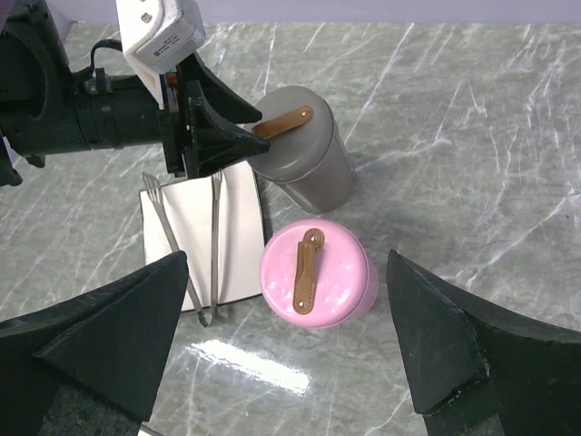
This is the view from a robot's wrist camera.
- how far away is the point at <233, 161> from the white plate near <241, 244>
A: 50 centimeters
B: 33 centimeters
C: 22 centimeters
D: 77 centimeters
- C
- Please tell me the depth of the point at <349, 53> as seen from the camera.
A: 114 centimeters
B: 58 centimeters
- B
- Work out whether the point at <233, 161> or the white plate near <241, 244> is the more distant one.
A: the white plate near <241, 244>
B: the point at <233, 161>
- A
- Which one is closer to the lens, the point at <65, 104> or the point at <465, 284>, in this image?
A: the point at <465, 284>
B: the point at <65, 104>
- B
